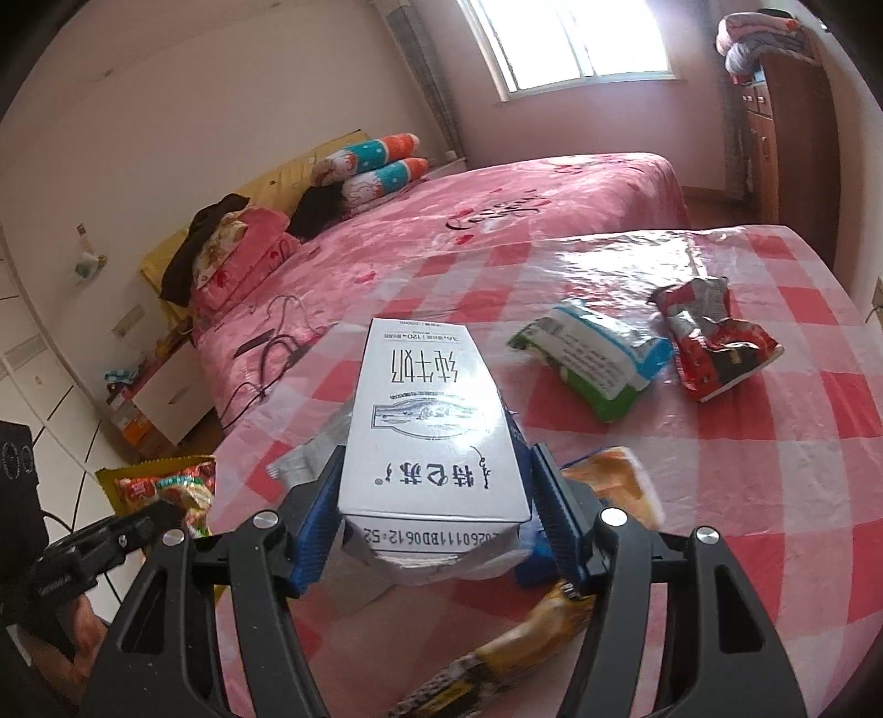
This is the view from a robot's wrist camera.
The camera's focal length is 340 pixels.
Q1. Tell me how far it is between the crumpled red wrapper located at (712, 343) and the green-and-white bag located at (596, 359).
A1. 84 millimetres.

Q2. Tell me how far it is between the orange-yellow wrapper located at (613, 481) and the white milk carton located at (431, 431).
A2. 101 millimetres.

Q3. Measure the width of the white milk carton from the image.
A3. 52 millimetres.

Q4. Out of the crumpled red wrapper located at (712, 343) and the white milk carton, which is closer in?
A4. The white milk carton.

